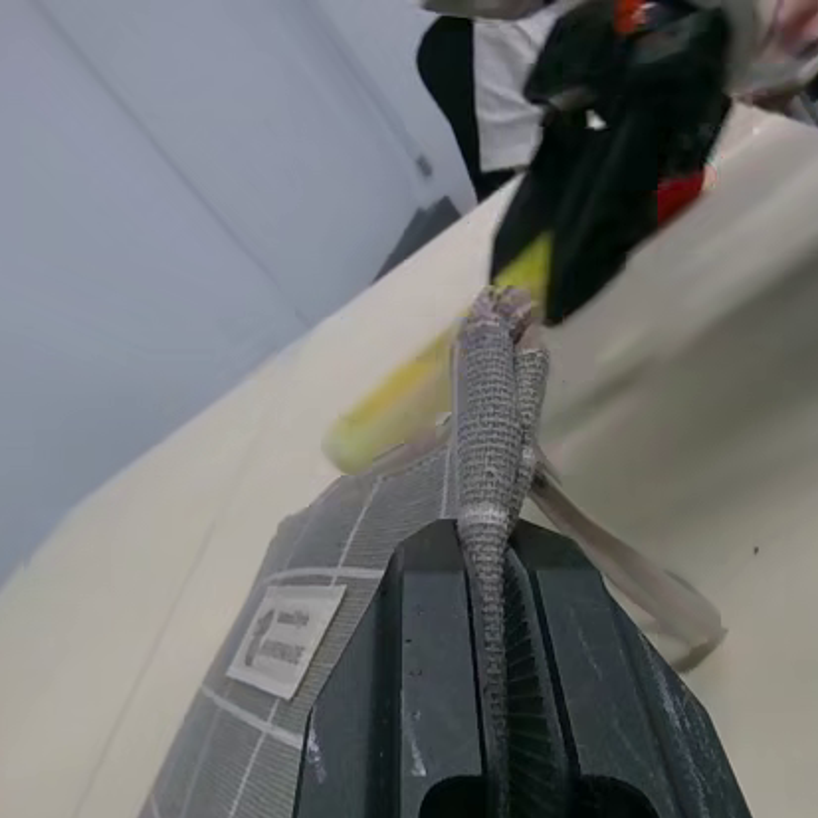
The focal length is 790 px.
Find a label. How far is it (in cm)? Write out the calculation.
Pixel: (292, 618)
Edges: (257, 688), (307, 586)
Size in pixels = √((307 − 257)² + (688 − 586)²) = 114 px
Physical size ≈ 2.7 cm
Depth = focal length × physical size ÷ size in pixels = 790 × 2.7 ÷ 114 = 18.7 cm
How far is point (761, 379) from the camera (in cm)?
23.6
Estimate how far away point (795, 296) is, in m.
0.259
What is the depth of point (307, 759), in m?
0.065
